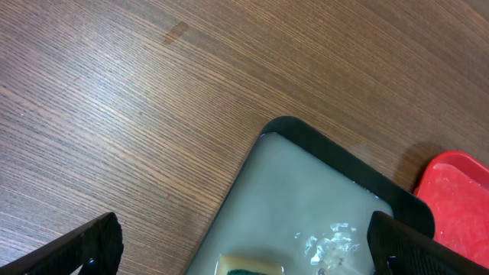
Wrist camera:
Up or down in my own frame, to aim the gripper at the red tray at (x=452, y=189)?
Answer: Down
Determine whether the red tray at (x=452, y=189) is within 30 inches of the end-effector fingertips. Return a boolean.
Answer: True
